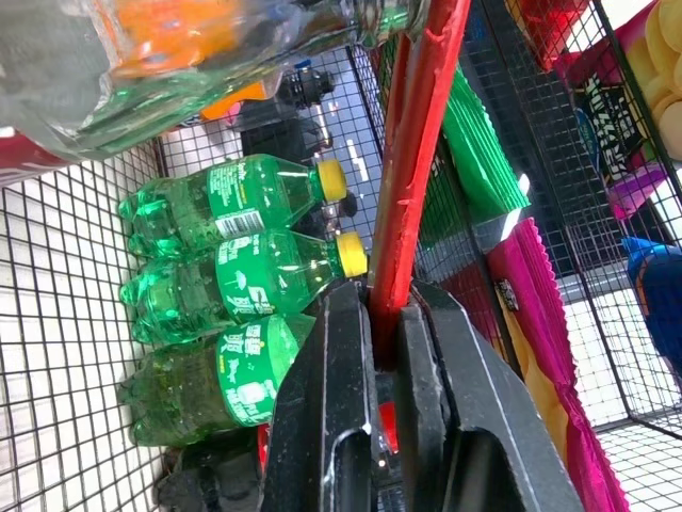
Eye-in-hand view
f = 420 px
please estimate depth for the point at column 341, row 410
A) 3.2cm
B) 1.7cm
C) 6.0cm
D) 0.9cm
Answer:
C
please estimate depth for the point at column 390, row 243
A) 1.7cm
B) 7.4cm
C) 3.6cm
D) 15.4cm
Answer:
B
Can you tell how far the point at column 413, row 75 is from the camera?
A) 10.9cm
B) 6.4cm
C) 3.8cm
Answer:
B
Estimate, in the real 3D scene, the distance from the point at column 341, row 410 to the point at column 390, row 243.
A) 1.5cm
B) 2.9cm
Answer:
B
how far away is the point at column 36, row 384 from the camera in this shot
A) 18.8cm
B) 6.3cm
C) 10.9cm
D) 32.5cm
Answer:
A
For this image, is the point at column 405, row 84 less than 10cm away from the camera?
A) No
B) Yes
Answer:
B
